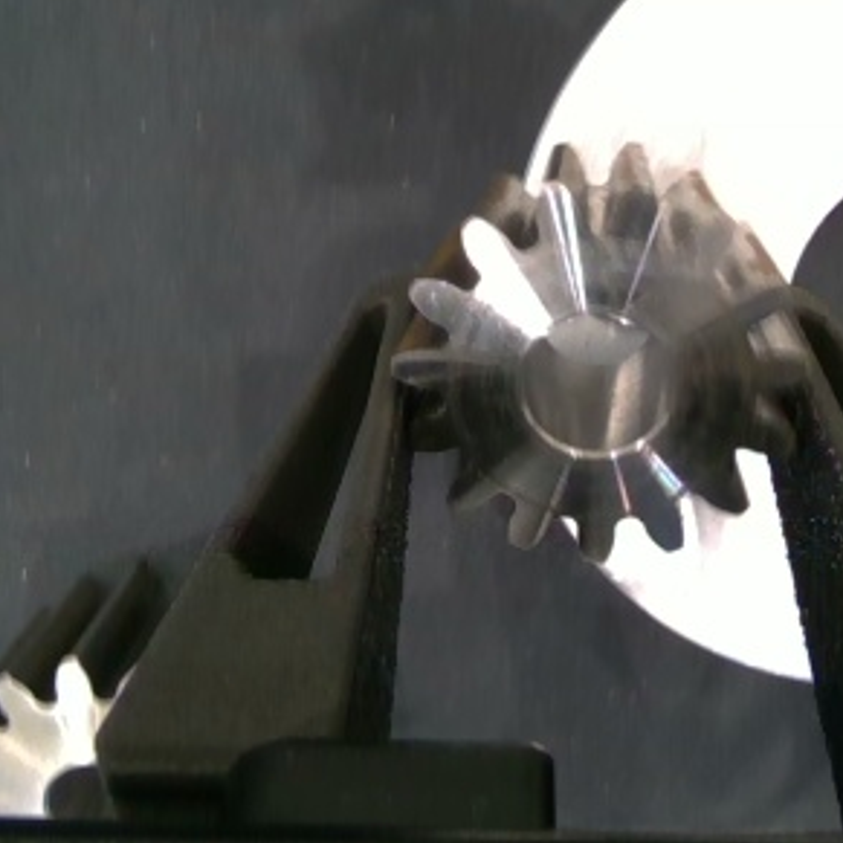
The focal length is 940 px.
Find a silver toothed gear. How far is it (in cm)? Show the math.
Position in the image: (606, 401)
Opposite edges: (453, 484), (759, 245)
Size in pixels = √((759 - 453)² + (484 - 245)²) = 388 px
Physical size ≈ 4.2 cm
Depth = focal length × physical size / size in pixels = 940 × 4.2 / 388 = 10.2 cm
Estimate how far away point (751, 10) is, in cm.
13.6
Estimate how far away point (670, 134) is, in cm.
14.0
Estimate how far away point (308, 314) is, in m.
0.155
